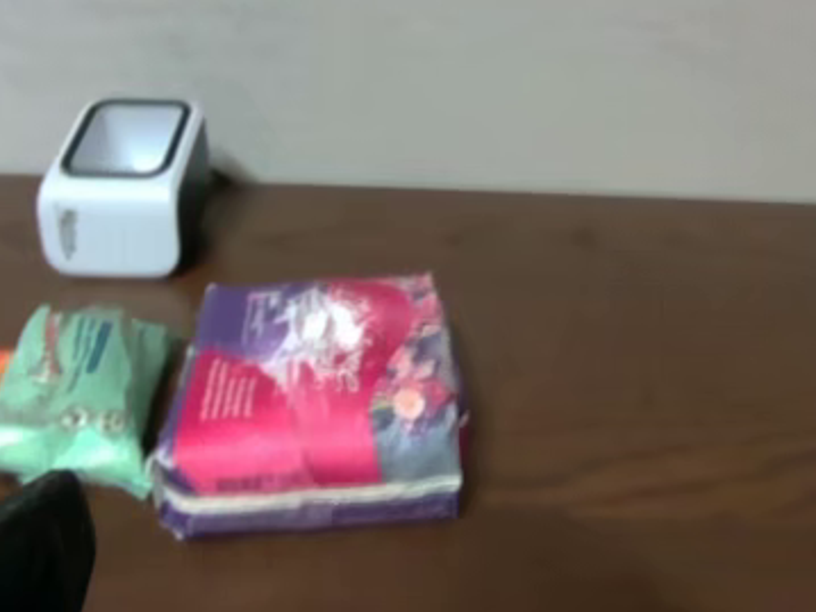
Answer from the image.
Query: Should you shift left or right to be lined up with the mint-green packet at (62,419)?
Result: left
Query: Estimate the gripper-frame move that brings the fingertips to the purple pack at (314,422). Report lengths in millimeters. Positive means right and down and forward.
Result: -55, 103, 166
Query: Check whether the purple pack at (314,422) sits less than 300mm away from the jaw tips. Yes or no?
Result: yes
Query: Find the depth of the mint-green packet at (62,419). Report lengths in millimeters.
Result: 312
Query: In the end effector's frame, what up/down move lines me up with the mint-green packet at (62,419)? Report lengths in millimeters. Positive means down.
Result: 116
